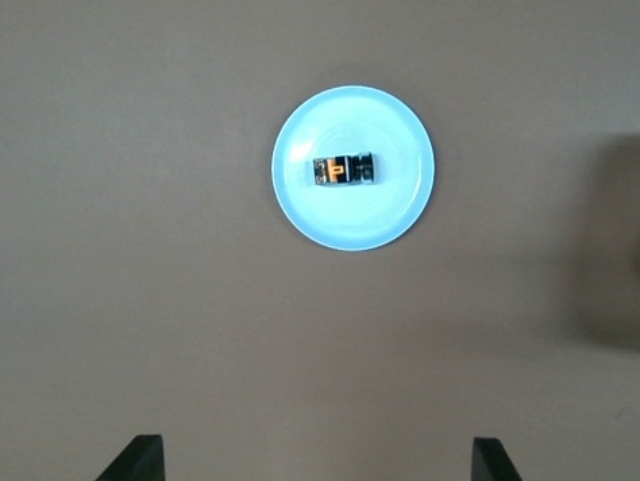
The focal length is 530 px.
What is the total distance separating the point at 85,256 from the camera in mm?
653

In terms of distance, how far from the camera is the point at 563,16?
0.574 meters

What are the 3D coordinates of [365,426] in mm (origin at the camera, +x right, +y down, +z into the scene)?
(57, 234, 645)

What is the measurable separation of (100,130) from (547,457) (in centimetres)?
67.6

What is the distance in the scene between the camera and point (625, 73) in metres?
0.573

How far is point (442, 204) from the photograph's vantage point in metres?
0.608

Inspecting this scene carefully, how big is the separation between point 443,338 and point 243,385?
0.255 m

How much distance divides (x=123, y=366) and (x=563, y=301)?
549mm

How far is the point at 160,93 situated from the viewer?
624 millimetres

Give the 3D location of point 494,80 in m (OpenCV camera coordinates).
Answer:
(0.198, -0.180, 0.588)

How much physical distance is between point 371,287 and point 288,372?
14.9cm

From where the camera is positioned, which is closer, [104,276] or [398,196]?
[398,196]

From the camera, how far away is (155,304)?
652mm

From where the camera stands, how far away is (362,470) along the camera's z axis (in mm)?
652

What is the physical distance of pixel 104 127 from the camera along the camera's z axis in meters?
0.634

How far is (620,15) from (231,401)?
0.639 meters

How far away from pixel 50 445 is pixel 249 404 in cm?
27.0

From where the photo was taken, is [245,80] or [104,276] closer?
[245,80]

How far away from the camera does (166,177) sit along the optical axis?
0.634 meters

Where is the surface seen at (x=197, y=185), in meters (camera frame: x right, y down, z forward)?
(-0.143, -0.064, 0.632)
